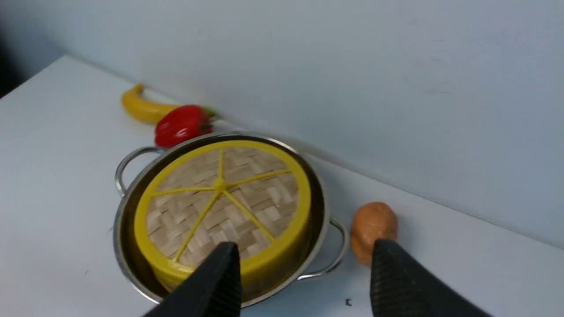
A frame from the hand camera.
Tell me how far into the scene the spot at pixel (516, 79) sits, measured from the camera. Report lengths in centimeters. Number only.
44.2
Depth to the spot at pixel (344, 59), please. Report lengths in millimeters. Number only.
541
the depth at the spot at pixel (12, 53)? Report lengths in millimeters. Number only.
1045
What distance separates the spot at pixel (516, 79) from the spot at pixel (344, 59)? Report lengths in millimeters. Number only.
207
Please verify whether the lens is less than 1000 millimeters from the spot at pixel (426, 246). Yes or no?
yes
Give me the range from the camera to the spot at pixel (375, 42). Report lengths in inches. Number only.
19.5
